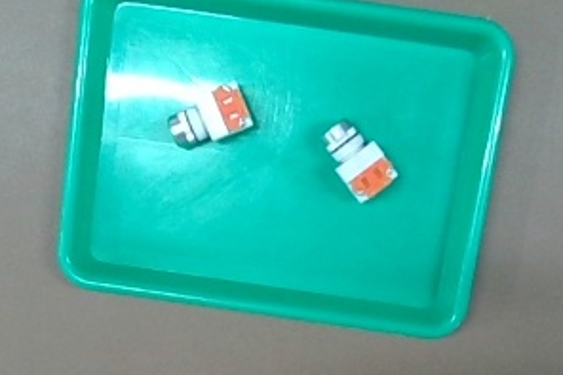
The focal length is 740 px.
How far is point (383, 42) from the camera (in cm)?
58.8
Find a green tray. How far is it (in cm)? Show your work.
Pixel: (244, 221)
Edges: (70, 124), (490, 182)
Size in pixels = √((490 − 70)² + (182 − 124)²) = 424 px
Real size ≈ 33.6 cm
Distance from the camera = focal length × real size / size in pixels = 740 × 33.6 / 424 = 58.6 cm
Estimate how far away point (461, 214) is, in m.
0.60
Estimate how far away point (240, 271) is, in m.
0.62
